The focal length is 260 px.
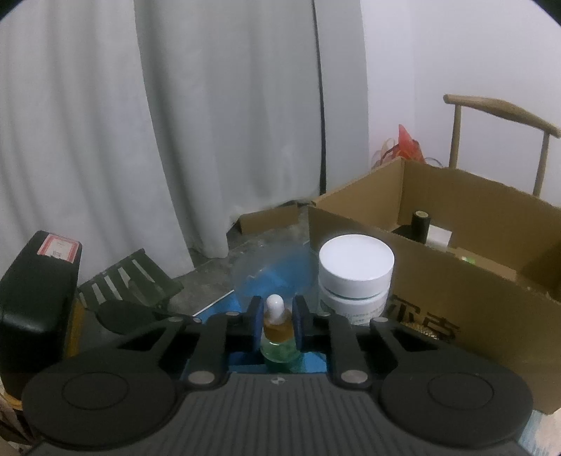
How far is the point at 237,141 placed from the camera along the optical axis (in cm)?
107.7

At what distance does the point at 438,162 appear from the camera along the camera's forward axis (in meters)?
1.373

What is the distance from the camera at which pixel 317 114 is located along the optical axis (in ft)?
4.116

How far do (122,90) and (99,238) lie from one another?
542mm

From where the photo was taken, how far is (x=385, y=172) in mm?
292

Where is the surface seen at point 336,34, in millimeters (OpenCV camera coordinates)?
(265, -971, 939)

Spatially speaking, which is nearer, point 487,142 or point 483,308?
point 483,308

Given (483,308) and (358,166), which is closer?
(483,308)

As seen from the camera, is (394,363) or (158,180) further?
(158,180)

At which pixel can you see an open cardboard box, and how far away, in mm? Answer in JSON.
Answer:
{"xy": [455, 280], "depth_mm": 143}

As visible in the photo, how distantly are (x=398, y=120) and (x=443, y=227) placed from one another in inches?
45.57

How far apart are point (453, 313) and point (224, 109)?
1078 millimetres

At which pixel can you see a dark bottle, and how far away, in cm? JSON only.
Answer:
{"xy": [419, 224], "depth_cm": 25.7}

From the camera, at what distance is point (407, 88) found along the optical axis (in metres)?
1.181

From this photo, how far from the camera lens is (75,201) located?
27.99 inches

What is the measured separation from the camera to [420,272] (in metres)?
0.162

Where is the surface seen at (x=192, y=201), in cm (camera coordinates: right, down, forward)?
(-34.1, -14.6, 96.8)

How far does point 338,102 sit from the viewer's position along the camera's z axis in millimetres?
1139

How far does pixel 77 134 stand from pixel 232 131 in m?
0.643
